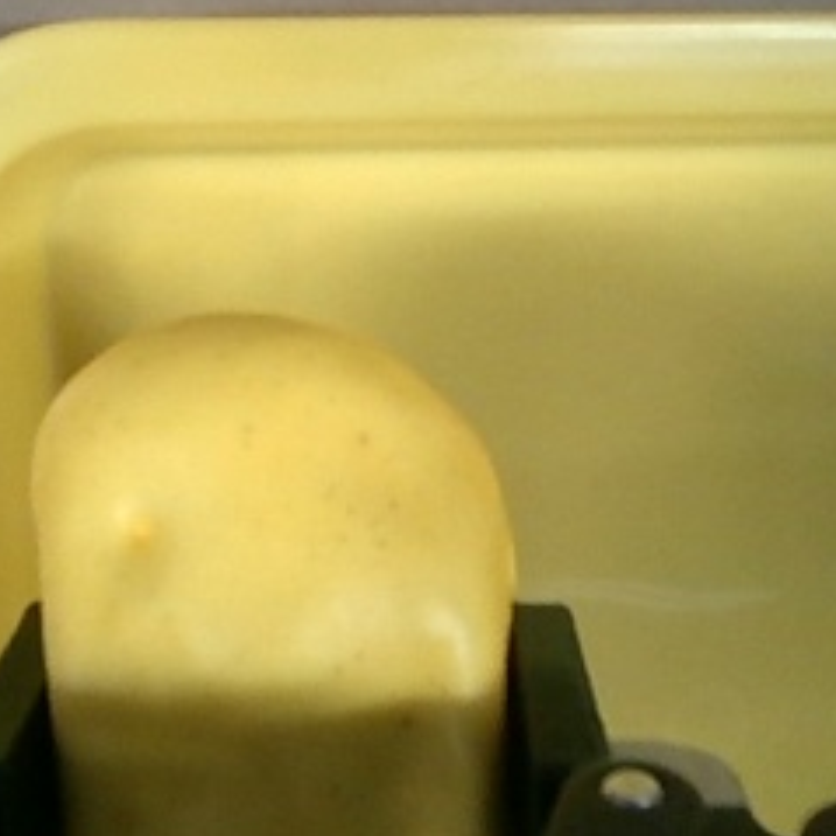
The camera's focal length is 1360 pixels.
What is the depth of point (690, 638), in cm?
22.2
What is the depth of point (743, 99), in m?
0.19
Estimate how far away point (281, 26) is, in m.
0.19
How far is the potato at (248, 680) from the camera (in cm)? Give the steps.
Actual size ≈ 4.5 cm
Opposite edges: (47, 680), (505, 680)
Size in pixels = 505 − 47 = 458 px
Depth = focal length × actual size ÷ size in pixels = 1360 × 4.5 ÷ 458 = 13.4 cm
